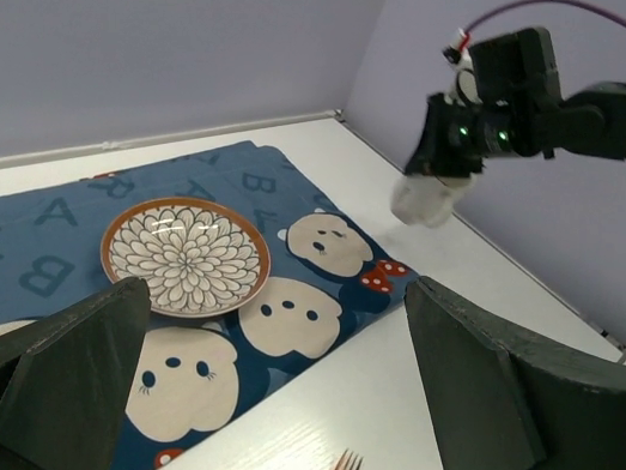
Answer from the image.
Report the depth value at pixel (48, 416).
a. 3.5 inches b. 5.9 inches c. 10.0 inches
a

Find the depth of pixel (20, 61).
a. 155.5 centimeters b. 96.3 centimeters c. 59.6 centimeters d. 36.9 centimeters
c

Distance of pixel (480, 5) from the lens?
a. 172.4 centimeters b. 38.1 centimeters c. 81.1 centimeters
c

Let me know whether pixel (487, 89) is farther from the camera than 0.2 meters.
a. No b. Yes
b

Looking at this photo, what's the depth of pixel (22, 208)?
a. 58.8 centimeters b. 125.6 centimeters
a

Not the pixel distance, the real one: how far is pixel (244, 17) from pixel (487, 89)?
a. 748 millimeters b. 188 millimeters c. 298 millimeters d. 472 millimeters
d

